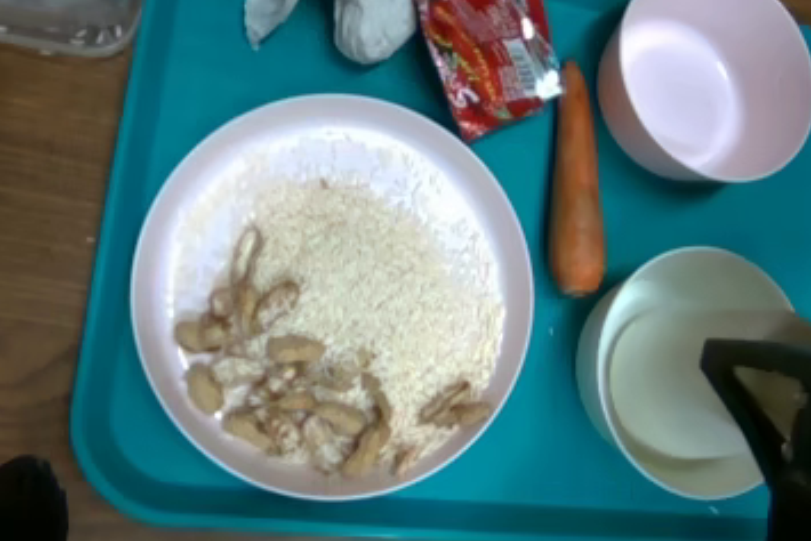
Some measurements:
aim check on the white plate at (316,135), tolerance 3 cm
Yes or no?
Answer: No.
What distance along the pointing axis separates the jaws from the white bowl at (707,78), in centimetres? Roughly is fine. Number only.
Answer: 35
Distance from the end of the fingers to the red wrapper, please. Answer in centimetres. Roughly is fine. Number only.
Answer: 31
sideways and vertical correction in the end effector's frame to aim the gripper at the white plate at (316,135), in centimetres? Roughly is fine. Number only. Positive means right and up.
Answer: -5, -4
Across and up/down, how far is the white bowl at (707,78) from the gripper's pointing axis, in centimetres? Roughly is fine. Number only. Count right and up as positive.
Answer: +17, -3
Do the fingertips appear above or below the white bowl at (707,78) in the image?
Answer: Below.
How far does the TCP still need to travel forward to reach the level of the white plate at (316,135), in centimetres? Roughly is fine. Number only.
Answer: 27
